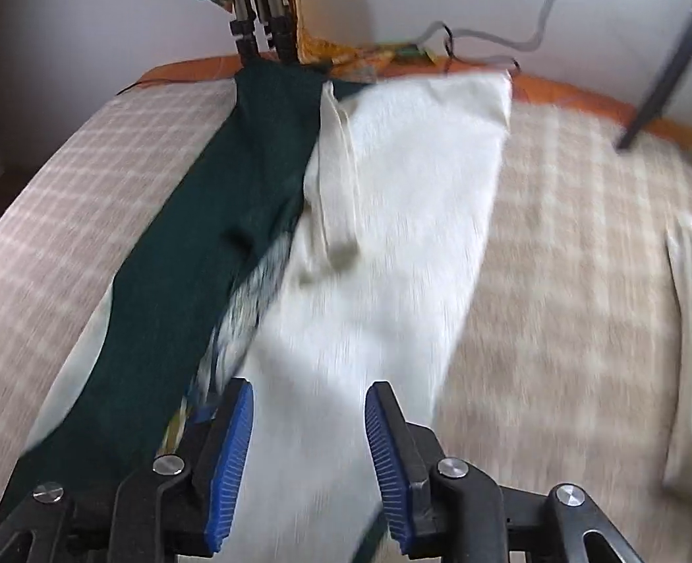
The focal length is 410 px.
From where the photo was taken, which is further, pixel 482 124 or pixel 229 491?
pixel 482 124

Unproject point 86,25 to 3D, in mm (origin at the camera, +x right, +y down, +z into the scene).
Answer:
(-445, -460, 501)

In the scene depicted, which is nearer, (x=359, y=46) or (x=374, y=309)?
(x=374, y=309)

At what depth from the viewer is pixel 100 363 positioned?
0.225 meters

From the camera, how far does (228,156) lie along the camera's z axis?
308 mm

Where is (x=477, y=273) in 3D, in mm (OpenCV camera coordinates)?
(78, -5, 232)

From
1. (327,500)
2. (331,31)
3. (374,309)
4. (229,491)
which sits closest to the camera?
(229,491)

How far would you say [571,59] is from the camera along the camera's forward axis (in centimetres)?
34.4

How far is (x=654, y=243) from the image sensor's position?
0.742 feet

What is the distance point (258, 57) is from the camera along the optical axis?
389 mm

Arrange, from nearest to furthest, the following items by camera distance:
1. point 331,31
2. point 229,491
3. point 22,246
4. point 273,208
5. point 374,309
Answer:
point 229,491
point 374,309
point 273,208
point 22,246
point 331,31

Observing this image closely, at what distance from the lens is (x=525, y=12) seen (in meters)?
0.326

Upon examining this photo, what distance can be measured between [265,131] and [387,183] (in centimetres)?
11.8

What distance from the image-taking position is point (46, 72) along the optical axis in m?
0.631

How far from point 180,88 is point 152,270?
31.7 cm

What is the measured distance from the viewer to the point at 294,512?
0.540 feet

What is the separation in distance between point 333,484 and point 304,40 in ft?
1.480

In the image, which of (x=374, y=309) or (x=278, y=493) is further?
(x=374, y=309)

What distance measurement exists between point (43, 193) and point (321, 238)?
371 mm

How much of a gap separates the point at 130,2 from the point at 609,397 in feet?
2.385

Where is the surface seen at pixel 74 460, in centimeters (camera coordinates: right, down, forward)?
(-16.4, 11.1, 19.0)

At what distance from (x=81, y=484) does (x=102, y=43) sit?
2.319ft

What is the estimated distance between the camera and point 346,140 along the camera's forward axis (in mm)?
297
